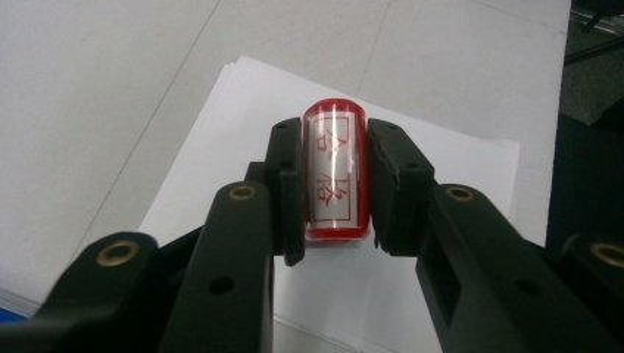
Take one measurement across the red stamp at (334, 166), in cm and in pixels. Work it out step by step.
Physical size ≈ 4.7 cm
Edge pixels: (333, 99), (337, 240)
Size in the image = √((337 - 333)² + (240 - 99)²) = 141 px
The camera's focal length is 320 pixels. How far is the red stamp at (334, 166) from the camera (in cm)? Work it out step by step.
Distance from the camera = focal length · physical size / size in the image = 320 · 4.7 / 141 = 10.7 cm
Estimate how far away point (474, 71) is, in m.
0.177
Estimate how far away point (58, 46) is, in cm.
16.2
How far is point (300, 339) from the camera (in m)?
0.130
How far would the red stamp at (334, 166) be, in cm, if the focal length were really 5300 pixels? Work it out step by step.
Distance from the camera = focal length · physical size / size in the image = 5300 · 4.7 / 141 = 176.7 cm
